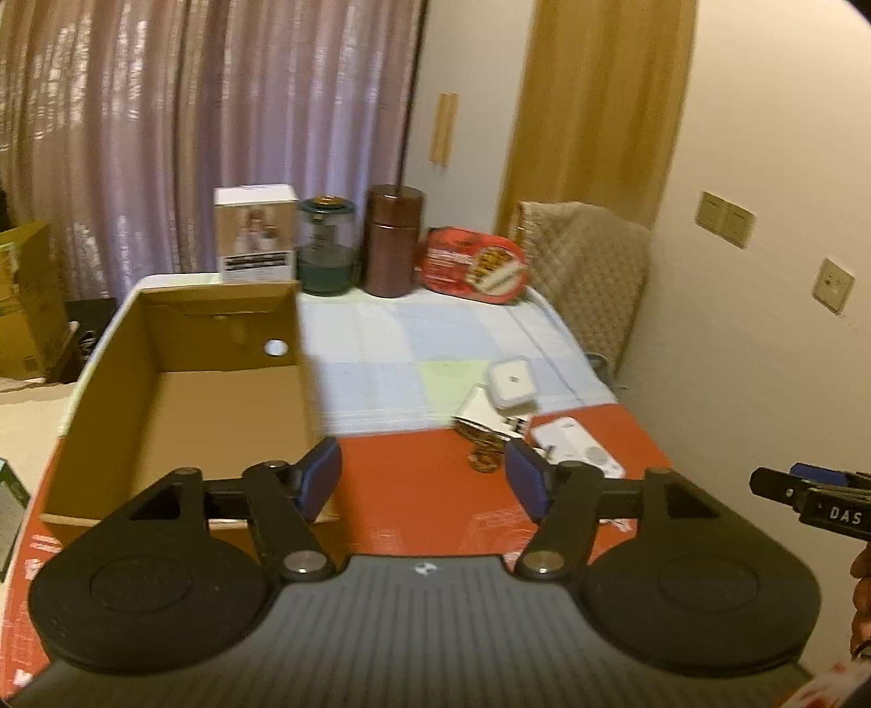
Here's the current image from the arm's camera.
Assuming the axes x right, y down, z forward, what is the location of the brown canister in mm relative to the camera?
(-53, -234, 671)
